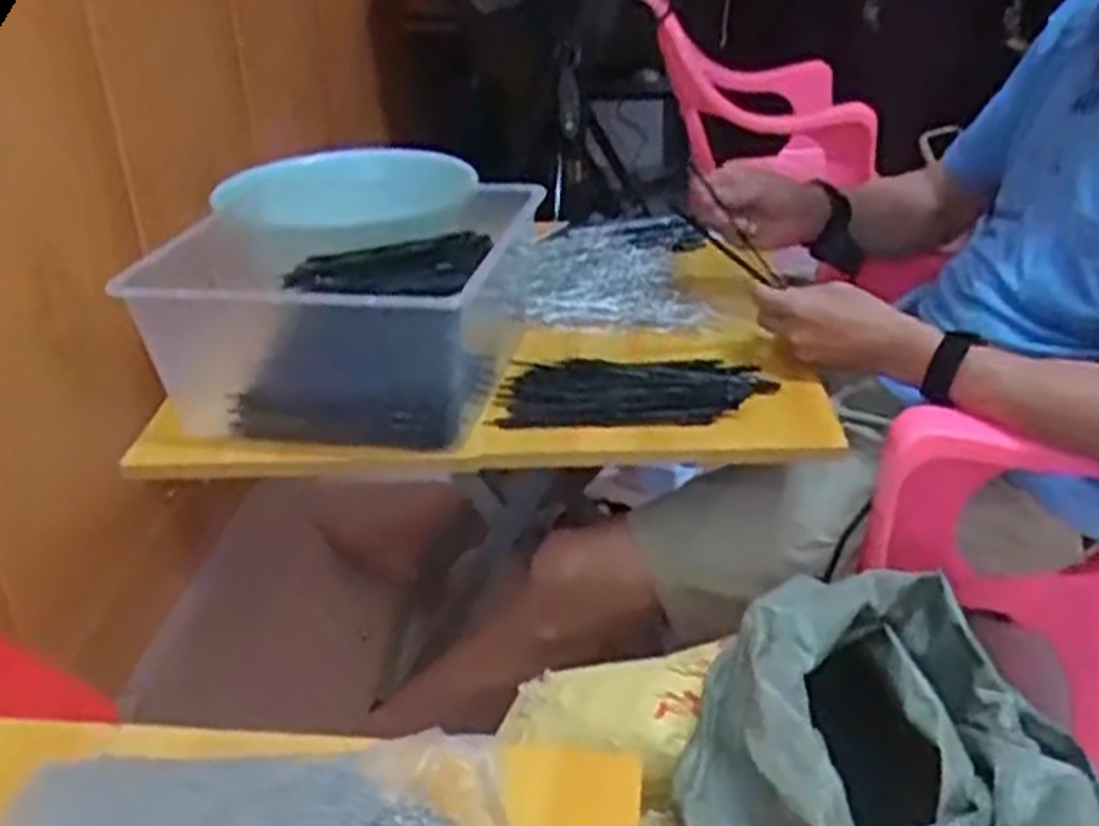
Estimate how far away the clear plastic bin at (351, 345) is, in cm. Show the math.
Edges: (106, 288), (531, 241)
True size: about 36.5 cm
Size in the image = sqrt((531 - 106)^2 + (288 - 241)^2) = 428 px
Focal length: about 1050 px
Distance from the camera = focal length * true size / size in the image = 1050 * 36.5 / 428 = 89.5 cm
